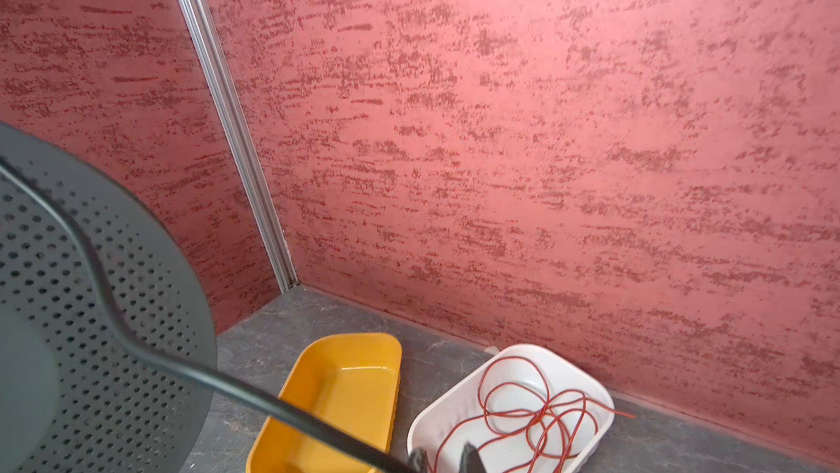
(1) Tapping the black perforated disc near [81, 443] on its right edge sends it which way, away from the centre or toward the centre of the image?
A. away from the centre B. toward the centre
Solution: A
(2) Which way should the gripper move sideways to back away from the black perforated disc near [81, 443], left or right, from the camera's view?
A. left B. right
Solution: B
